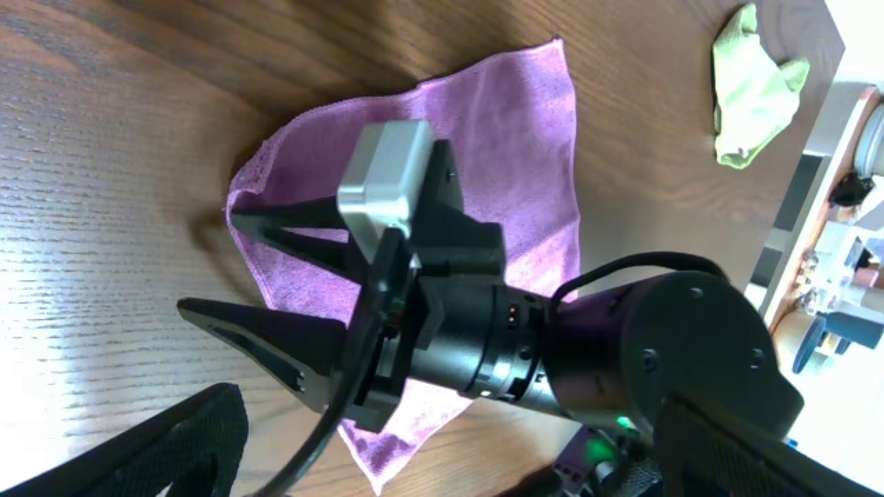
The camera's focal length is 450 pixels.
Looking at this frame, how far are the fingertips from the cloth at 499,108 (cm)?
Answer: About 28.1 cm from the cloth at 499,108.
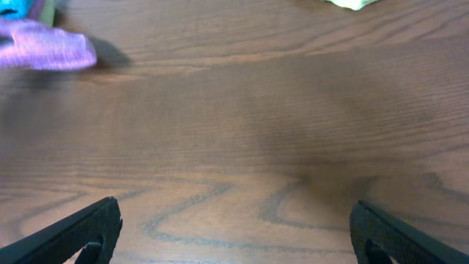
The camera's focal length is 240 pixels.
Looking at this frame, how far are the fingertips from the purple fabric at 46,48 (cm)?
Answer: About 38.7 cm from the purple fabric at 46,48.
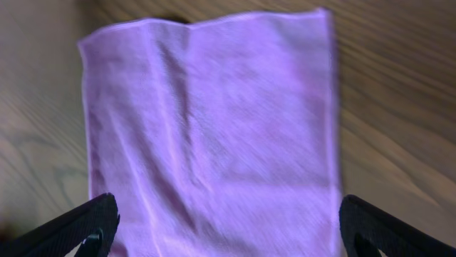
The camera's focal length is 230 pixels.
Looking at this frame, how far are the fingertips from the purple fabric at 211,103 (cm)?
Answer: About 16.3 cm from the purple fabric at 211,103.
